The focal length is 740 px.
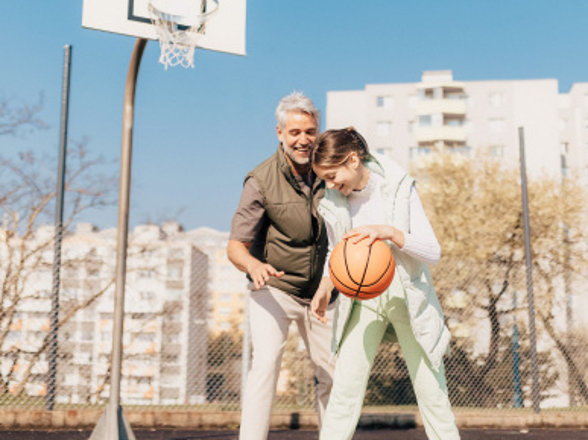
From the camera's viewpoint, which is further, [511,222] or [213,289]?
[511,222]

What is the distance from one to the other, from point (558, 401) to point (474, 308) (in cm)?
199

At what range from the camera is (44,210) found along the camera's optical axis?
863 centimetres

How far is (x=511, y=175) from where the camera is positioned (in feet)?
74.2

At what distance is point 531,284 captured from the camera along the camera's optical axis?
30.9 ft

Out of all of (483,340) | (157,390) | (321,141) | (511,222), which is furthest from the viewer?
(511,222)

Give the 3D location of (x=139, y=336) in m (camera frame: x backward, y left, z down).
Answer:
(-8.94, 1.90, 1.43)

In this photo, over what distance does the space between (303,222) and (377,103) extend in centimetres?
6320

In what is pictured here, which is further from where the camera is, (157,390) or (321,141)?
(157,390)

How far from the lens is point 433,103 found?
210ft

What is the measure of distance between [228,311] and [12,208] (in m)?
2.84

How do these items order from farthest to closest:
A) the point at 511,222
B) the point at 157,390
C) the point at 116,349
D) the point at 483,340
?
the point at 511,222
the point at 483,340
the point at 157,390
the point at 116,349

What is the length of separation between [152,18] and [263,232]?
3779 mm

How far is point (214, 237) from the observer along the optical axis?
32.1 ft

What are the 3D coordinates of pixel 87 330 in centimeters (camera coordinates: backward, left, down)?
(-834, 237, 127)

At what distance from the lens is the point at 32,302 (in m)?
7.80

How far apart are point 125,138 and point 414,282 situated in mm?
3994

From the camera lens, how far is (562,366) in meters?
10.7

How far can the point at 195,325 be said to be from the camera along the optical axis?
868 centimetres

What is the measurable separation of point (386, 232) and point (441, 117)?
62.7 m

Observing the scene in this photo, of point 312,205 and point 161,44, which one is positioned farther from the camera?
point 161,44

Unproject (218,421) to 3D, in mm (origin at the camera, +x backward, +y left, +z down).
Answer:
(-8429, 878, 2327)

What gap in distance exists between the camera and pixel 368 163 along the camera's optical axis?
3.17 metres
